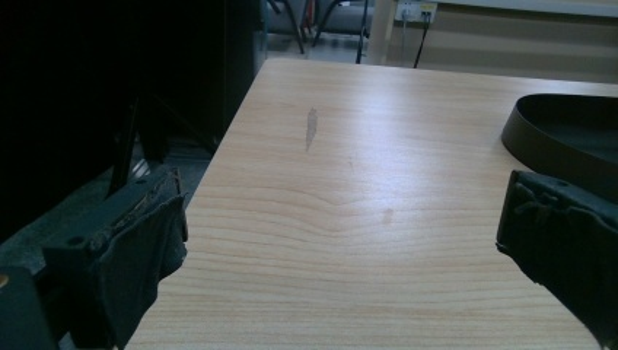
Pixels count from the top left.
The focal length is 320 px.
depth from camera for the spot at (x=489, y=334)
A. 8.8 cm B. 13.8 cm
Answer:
B
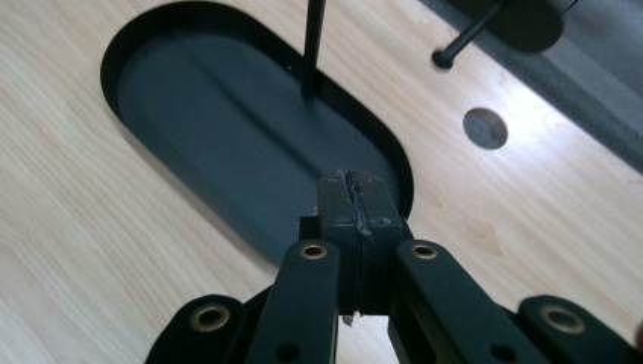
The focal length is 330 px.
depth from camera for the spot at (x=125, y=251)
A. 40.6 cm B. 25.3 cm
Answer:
B
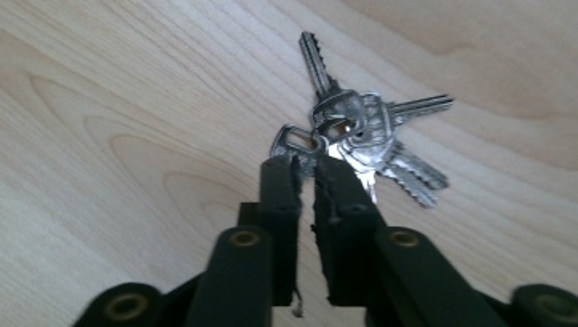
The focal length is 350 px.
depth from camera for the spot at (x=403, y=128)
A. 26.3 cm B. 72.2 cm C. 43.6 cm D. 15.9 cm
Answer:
D
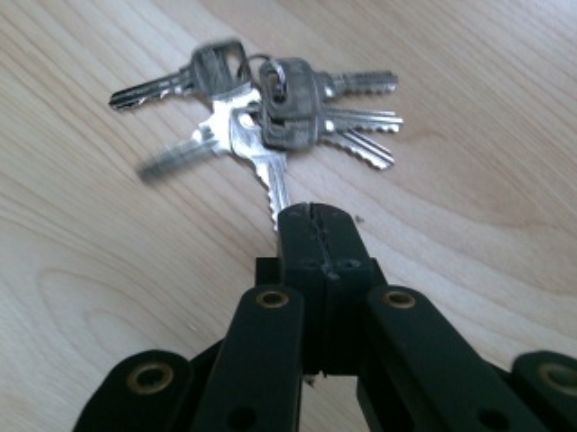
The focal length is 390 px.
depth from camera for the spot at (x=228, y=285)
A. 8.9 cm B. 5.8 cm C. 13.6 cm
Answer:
C
